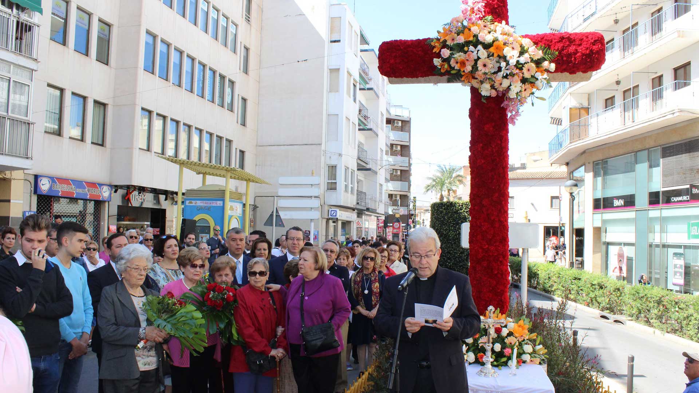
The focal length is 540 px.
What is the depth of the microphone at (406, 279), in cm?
388.3
